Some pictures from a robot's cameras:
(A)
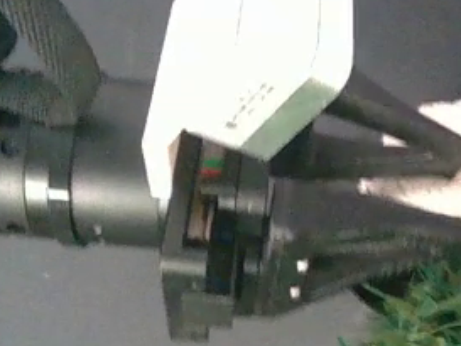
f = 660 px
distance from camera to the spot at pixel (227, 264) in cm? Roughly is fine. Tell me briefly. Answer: 20 centimetres, roughly.
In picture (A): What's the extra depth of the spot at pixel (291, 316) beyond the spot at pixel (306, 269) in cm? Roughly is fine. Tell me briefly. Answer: It's 17 centimetres deeper.
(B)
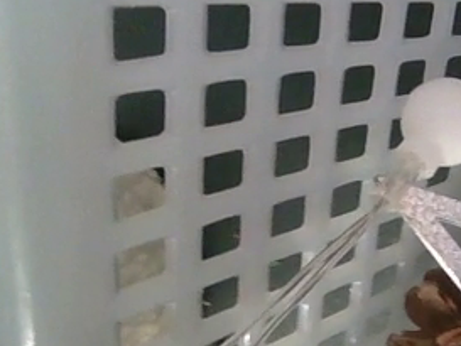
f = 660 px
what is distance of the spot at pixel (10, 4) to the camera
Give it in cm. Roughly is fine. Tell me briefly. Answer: About 8 centimetres.
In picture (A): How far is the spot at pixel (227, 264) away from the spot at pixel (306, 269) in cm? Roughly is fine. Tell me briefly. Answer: About 3 centimetres, straight-line.
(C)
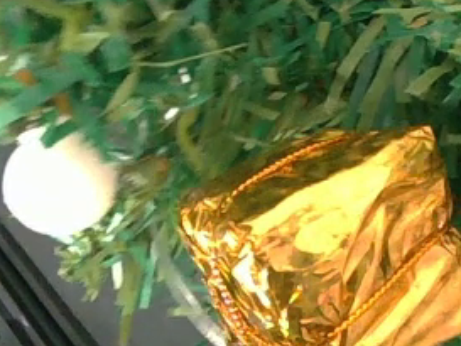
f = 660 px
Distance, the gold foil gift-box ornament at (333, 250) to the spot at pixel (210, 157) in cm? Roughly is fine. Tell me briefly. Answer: ~3 centimetres
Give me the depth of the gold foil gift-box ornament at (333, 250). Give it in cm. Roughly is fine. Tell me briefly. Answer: 9 centimetres.
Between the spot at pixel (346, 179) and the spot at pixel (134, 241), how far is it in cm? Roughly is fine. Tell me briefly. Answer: About 6 centimetres, straight-line.
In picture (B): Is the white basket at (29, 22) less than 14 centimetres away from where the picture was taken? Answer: yep
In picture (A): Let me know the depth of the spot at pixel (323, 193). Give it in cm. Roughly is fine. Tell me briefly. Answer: 20 centimetres or so.
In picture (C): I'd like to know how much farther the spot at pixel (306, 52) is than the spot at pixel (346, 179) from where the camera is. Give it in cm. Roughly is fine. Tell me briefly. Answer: by 2 centimetres
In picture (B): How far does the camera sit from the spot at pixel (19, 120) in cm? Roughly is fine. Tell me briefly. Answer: Close to 9 centimetres.
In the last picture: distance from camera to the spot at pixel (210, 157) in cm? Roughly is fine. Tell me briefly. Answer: 11 centimetres, roughly.
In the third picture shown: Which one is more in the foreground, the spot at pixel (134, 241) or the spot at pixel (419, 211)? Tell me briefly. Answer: It looks like the spot at pixel (419, 211) is nearer.
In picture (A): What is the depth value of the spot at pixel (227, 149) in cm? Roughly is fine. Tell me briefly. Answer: About 19 centimetres from the camera.
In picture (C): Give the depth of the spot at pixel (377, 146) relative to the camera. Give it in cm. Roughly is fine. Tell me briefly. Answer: Looks like 9 centimetres.
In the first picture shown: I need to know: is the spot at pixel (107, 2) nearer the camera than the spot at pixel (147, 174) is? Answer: nope
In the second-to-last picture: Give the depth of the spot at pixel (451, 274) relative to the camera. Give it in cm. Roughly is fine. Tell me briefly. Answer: Its depth is about 11 centimetres.
